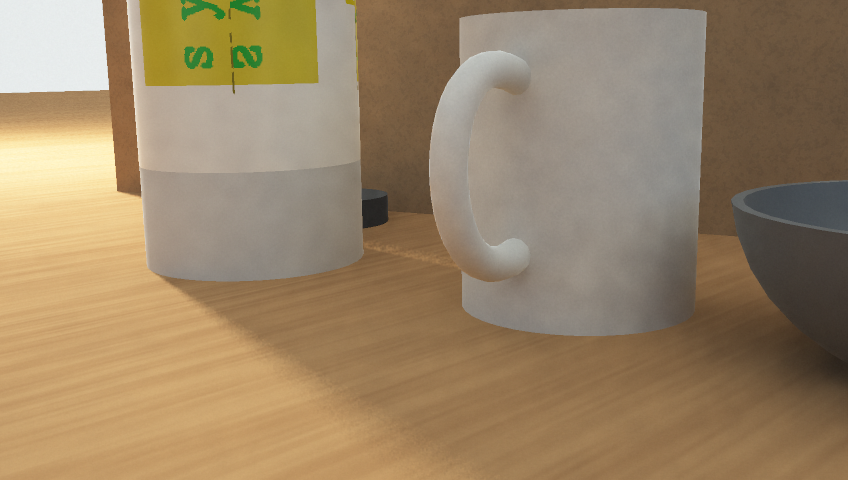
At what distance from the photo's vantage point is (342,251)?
1.152 ft

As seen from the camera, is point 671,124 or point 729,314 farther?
point 729,314

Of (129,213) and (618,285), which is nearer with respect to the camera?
(618,285)

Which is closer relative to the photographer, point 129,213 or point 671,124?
point 671,124

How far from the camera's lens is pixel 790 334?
0.836ft

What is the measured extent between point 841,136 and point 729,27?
6.6cm

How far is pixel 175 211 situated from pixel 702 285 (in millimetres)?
191

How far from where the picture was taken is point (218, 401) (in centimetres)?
21.0

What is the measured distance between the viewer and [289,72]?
0.323m

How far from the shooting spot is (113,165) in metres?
0.769

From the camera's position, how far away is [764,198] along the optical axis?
25.4 centimetres

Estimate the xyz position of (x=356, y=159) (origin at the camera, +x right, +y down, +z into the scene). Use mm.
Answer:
(-27, -32, 359)

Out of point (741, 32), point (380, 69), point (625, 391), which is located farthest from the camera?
point (380, 69)

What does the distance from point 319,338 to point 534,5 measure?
23.7cm

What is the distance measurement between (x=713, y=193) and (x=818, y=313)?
0.685 ft

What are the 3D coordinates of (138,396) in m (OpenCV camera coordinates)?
(-0.068, 0.037, 0.214)

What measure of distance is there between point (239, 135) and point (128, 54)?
28.7 cm

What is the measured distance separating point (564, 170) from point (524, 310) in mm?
43

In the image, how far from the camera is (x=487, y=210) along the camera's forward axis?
10.45 inches

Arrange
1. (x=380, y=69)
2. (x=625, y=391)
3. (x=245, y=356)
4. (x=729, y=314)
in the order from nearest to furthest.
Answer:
(x=625, y=391) → (x=245, y=356) → (x=729, y=314) → (x=380, y=69)

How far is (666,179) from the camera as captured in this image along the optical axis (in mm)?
254

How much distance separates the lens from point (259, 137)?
0.323 metres

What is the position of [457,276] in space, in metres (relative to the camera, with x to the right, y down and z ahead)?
(0.012, 0.013, 0.333)
